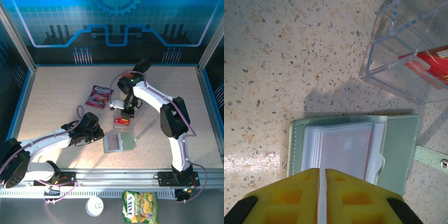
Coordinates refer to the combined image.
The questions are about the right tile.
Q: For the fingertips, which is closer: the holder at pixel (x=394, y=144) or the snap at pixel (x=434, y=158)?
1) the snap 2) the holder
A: 2)
